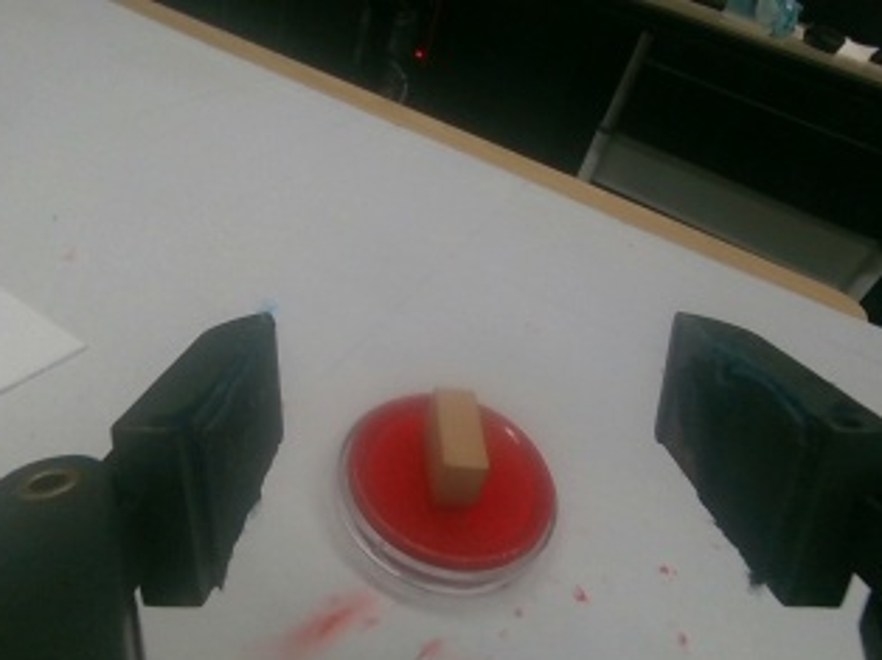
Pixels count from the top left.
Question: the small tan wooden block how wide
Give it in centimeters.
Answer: 1.7

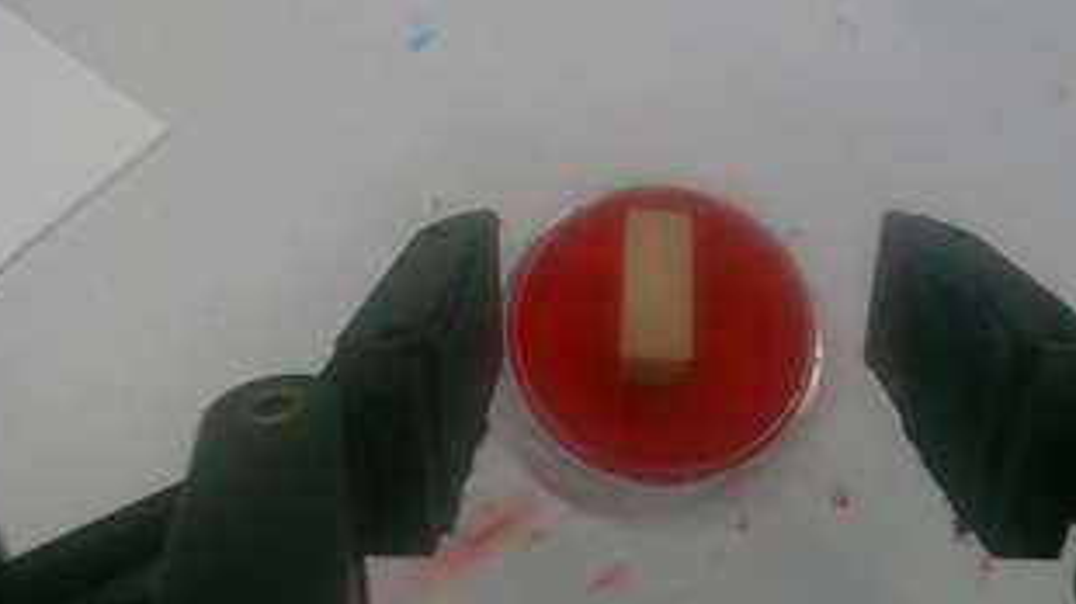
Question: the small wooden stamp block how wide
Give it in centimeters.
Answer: 1.5

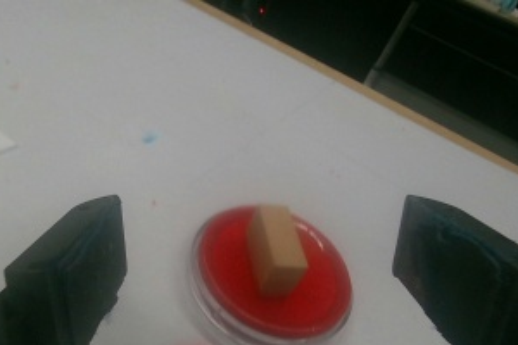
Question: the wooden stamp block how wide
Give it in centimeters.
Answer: 2.5

